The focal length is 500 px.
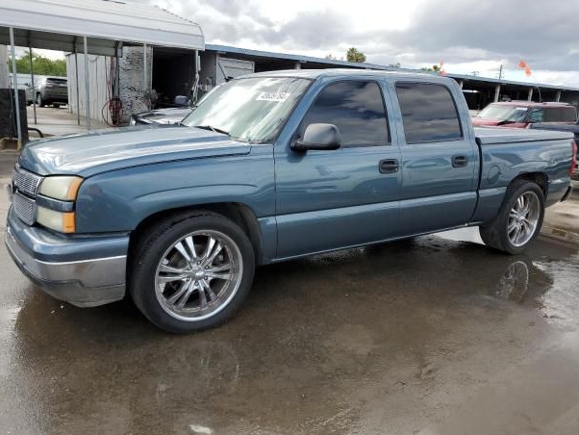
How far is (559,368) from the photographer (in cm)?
327

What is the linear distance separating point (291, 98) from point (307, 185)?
0.69m

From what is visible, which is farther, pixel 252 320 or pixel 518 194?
pixel 518 194

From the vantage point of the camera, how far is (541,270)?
17.0ft

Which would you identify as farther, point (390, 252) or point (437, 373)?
point (390, 252)

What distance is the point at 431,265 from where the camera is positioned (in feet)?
16.9

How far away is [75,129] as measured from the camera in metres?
17.5

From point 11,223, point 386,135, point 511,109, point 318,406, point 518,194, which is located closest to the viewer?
point 318,406

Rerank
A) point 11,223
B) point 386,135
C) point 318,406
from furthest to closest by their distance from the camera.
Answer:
point 386,135 → point 11,223 → point 318,406

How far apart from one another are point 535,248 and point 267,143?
3.98 meters

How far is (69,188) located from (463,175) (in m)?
3.40

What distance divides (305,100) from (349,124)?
0.45 m

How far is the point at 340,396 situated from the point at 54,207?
6.58 ft

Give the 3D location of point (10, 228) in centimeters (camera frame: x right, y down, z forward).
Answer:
(-196, 8, 354)

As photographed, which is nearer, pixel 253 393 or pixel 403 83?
pixel 253 393

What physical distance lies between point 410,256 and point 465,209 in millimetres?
823

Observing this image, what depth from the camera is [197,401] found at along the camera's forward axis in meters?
2.75

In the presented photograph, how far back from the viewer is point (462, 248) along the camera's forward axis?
19.0 ft

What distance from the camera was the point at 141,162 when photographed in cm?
311

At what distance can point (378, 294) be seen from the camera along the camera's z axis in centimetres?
432

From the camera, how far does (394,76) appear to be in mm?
4383

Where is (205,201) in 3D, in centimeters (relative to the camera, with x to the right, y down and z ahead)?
(-55, -10, 332)

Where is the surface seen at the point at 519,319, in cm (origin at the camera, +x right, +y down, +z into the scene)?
(181, 80, 396)
